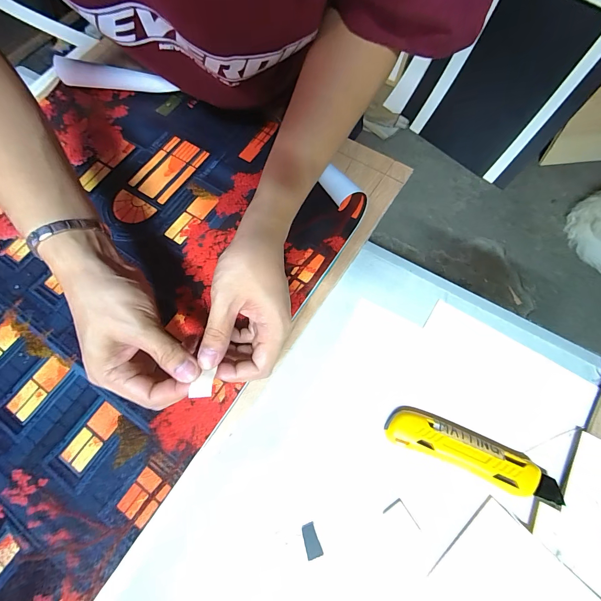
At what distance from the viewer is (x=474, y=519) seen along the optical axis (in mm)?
276

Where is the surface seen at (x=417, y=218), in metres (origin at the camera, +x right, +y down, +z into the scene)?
(0.463, -0.324, 1.237)

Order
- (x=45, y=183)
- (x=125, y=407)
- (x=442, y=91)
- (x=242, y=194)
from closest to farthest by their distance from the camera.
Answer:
1. (x=45, y=183)
2. (x=125, y=407)
3. (x=242, y=194)
4. (x=442, y=91)

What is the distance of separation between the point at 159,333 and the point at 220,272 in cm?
6.6

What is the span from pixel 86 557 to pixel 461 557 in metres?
0.325

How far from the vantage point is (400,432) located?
11.41 inches

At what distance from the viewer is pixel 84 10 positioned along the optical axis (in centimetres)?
23.7

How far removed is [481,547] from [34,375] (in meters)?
0.457

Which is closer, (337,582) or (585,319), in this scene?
(337,582)

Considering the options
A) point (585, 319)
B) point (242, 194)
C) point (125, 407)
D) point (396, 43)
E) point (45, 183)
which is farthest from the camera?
point (585, 319)

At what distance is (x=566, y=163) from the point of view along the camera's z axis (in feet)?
4.079

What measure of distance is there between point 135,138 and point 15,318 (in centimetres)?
27.2

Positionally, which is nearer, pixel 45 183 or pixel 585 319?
pixel 45 183

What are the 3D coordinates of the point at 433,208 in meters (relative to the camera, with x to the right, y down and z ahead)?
(0.533, -0.367, 1.250)

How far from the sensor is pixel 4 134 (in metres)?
0.238

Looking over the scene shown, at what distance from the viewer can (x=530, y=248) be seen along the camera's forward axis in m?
1.166

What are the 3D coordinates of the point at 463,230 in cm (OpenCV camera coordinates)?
(62.8, -26.9, 120.4)

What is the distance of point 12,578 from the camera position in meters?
0.267

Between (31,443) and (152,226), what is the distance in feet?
0.840

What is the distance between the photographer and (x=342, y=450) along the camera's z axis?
0.977ft

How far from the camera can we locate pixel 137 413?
309 mm

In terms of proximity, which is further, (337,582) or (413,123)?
(413,123)

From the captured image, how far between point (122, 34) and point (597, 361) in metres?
0.533
